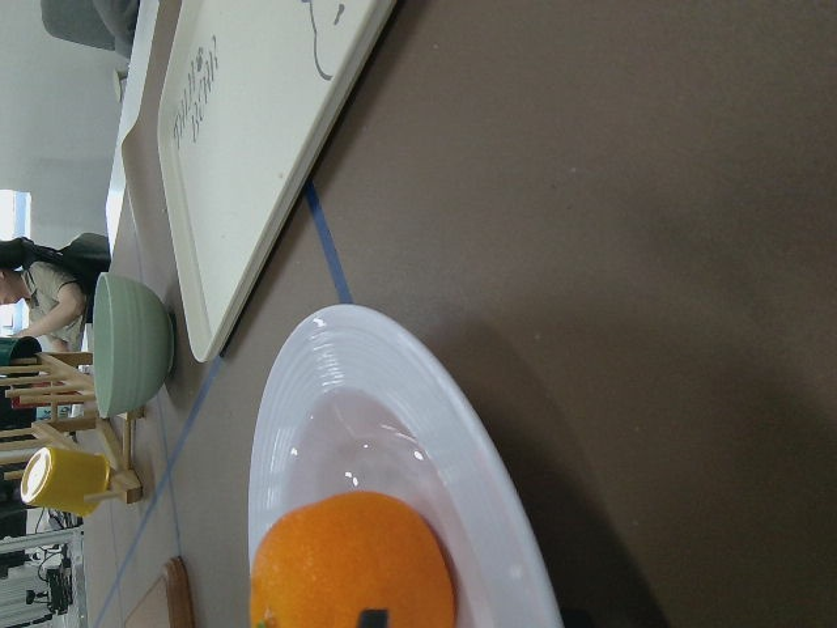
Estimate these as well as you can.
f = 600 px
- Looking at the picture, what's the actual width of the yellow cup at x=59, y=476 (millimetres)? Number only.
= 65
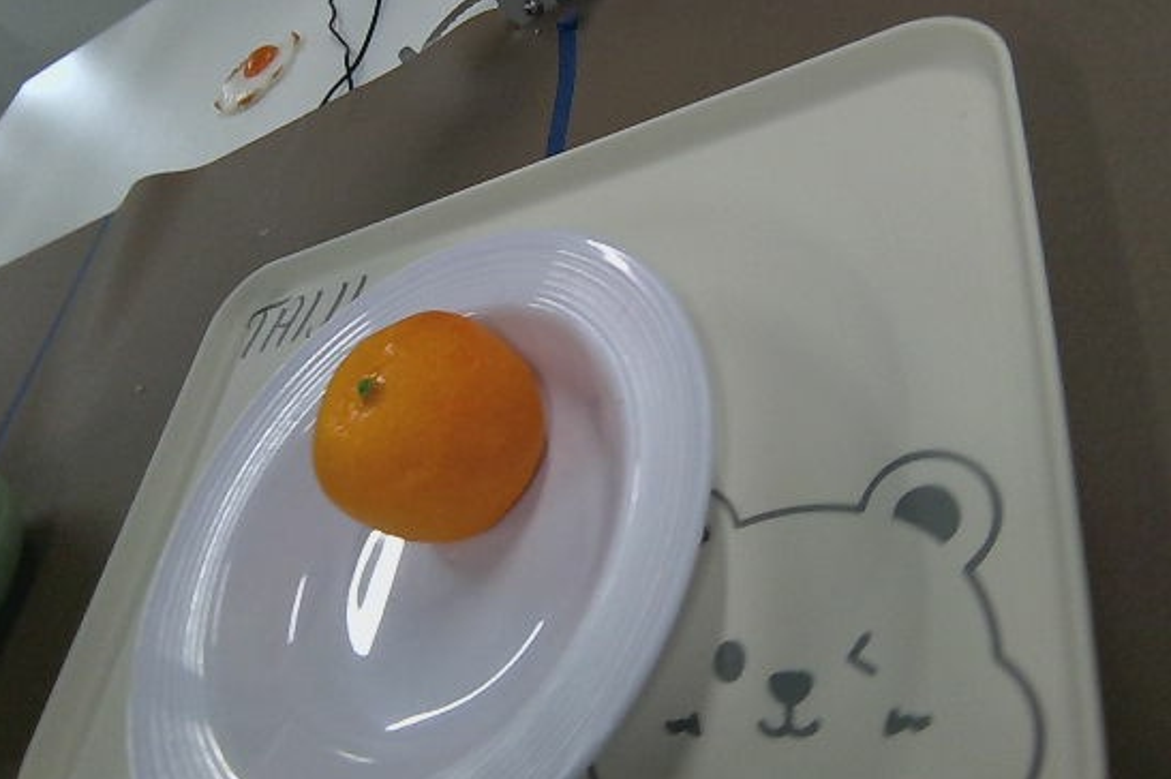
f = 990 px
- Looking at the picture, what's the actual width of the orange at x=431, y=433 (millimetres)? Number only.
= 70
